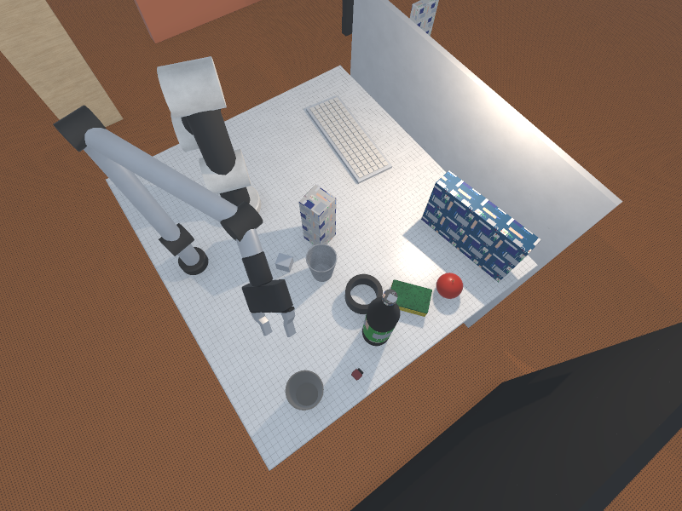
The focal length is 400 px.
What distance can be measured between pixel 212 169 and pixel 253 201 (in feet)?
0.677

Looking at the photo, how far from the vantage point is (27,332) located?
1.902 meters

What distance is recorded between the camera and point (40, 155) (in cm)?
233.8

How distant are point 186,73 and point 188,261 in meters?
0.496

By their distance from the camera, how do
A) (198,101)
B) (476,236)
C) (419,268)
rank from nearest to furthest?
(198,101) < (476,236) < (419,268)

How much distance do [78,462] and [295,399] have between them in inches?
51.85

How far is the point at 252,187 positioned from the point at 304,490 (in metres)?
1.262

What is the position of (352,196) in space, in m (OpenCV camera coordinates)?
(0.037, -0.189, 1.267)

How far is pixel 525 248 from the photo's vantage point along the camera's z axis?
0.980 m

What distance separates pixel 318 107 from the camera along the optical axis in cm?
139.9

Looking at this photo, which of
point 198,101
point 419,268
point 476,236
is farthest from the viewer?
point 419,268

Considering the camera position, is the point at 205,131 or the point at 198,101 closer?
the point at 198,101

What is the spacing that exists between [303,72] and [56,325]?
80.96 inches

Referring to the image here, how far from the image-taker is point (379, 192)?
4.187 ft

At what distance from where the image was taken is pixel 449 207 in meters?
1.085

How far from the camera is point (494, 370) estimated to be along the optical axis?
1867 mm

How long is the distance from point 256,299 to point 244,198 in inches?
16.59

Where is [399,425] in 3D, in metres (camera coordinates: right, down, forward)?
(0.258, 0.751, 1.760)

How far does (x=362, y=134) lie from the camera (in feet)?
4.439

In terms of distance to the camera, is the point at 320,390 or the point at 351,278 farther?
the point at 351,278

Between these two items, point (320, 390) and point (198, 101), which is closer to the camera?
point (198, 101)

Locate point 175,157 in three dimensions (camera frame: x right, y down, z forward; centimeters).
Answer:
(-54.9, -32.3, 131.8)

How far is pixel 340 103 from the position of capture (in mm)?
1409
